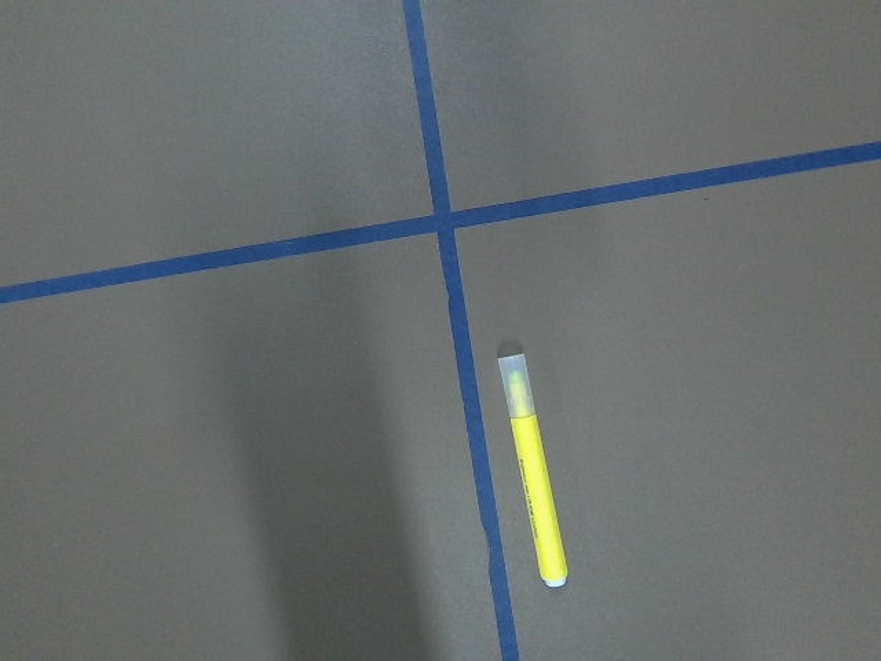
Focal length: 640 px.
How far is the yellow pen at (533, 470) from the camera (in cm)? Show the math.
Physical size ≈ 13.3 cm
Edges: (511, 355), (556, 585)
Size in pixels = √((556 - 511)² + (585 - 355)²) = 234 px
Depth = focal length × physical size / size in pixels = 640 × 13.3 / 234 = 36.4 cm
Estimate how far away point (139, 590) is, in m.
0.39
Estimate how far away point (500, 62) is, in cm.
37.6
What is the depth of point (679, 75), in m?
0.37
